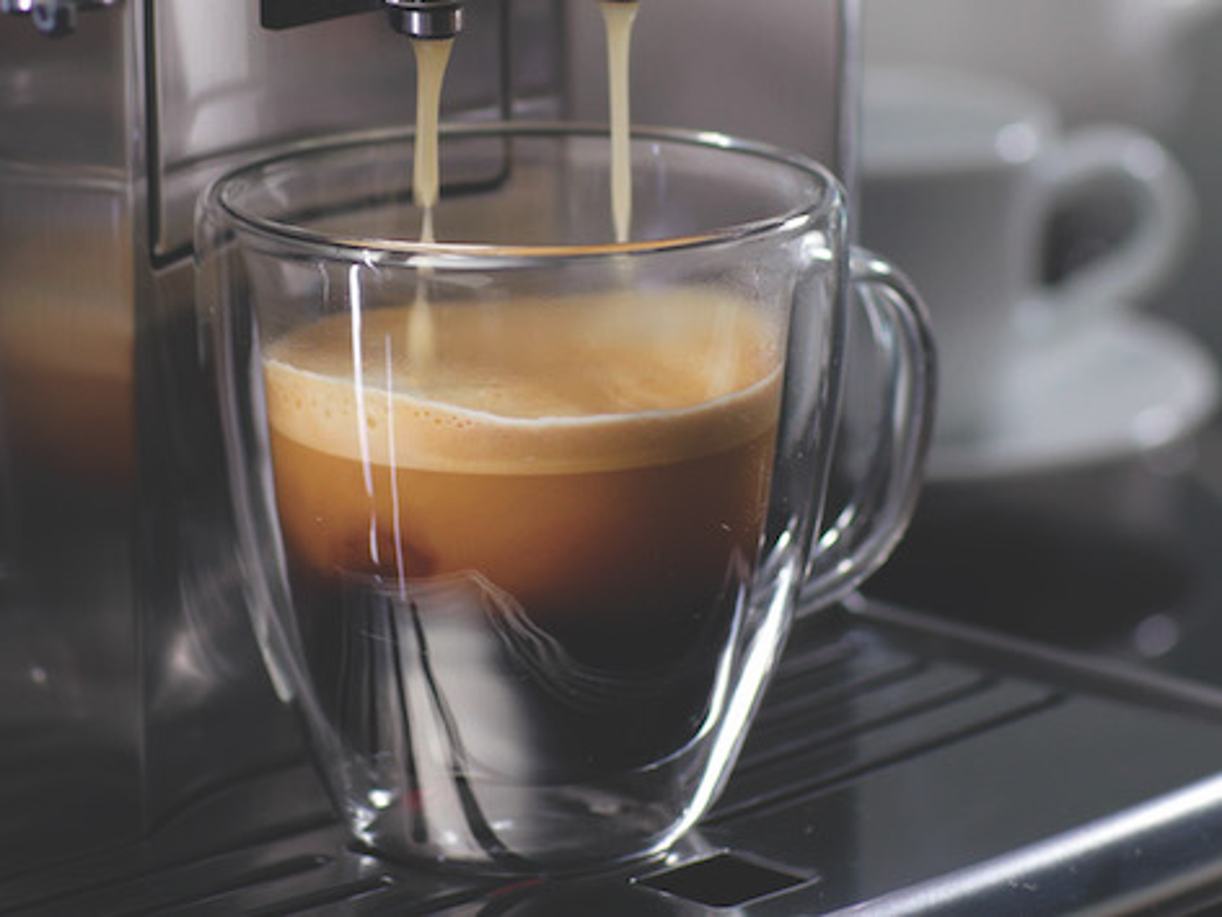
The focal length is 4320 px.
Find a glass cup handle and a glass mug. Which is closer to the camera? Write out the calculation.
Glass cup handle: at (876, 433), depth: about 60.3 cm
Glass mug: at (544, 467), depth: about 51.7 cm
Comparison: 51.7 < 60.3
Closer: glass mug
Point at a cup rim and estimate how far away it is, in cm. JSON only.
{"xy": [503, 249], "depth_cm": 51.1}
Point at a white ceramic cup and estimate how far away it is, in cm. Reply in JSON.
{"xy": [1000, 218], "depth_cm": 84.0}
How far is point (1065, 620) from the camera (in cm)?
75.4
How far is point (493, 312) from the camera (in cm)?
51.4
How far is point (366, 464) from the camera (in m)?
0.524
